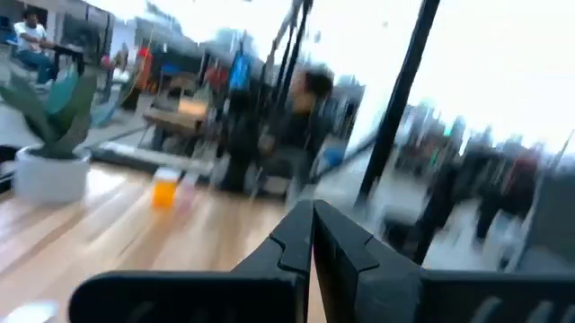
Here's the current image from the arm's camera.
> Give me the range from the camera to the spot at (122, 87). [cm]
459.3
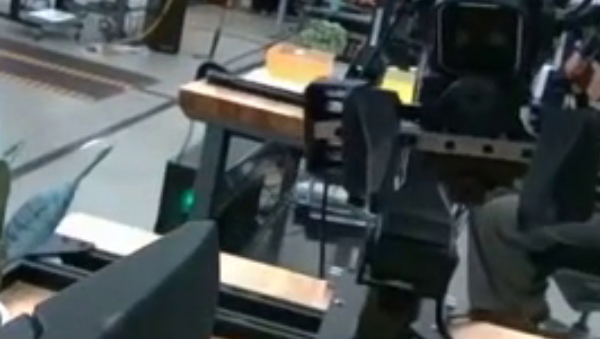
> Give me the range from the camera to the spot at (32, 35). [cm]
549.8
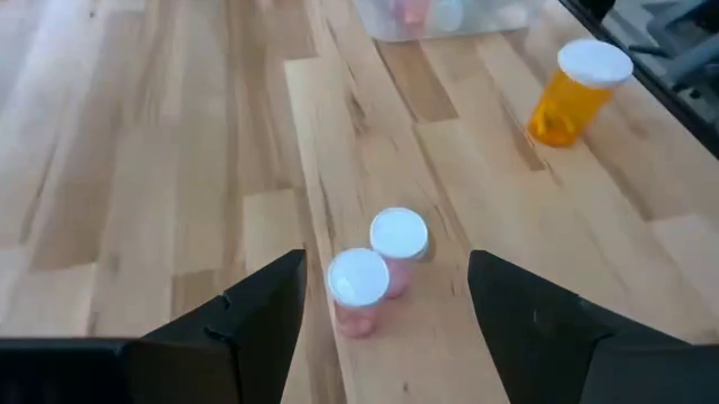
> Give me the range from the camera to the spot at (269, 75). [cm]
32.6
